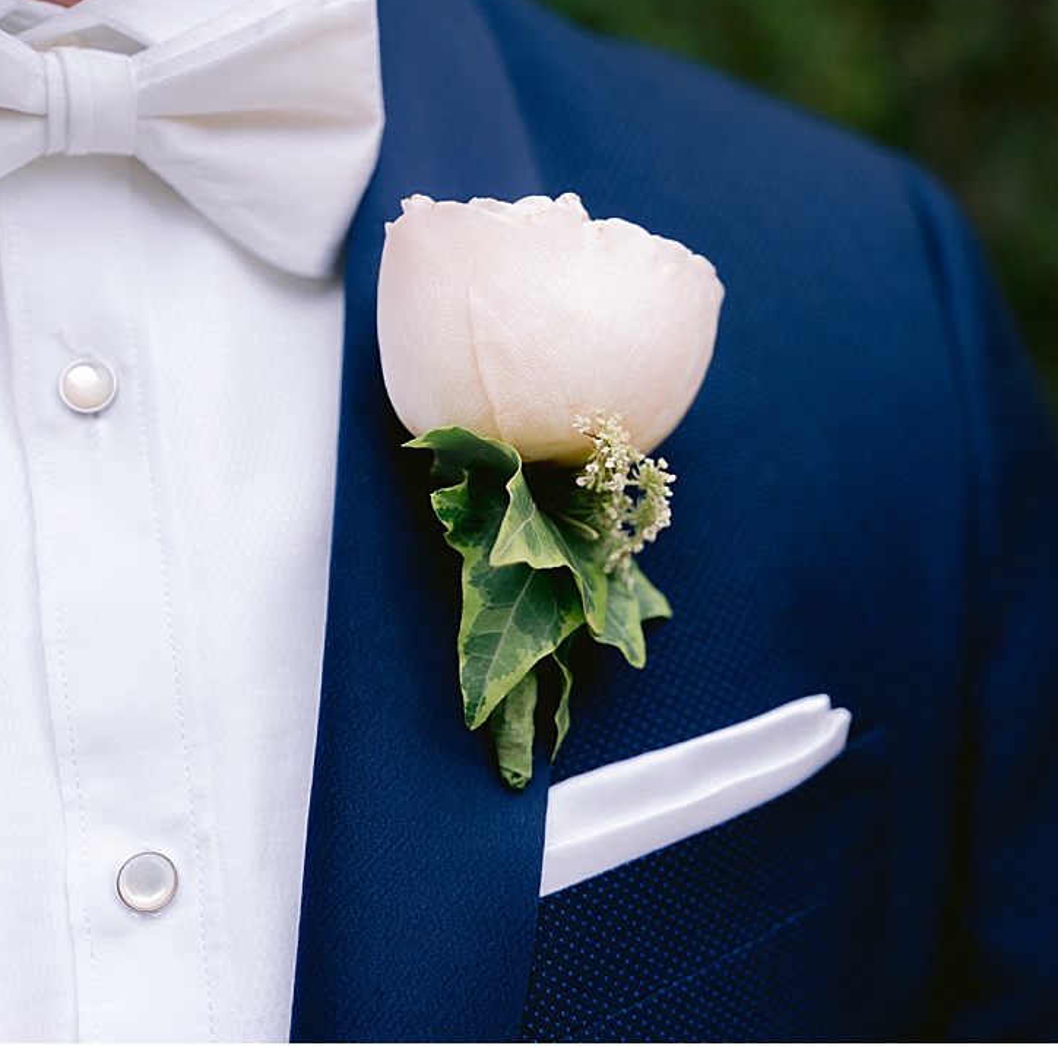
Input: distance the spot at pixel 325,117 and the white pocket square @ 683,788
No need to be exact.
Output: 6 inches.
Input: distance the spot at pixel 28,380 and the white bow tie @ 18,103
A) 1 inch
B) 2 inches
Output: B) 2 inches
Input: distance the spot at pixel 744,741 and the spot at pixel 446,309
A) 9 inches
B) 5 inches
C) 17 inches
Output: B) 5 inches
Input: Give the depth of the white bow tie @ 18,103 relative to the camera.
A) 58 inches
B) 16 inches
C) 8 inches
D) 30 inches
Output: B) 16 inches
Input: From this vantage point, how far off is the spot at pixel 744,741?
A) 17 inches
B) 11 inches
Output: A) 17 inches
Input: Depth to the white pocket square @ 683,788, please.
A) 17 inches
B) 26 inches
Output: A) 17 inches
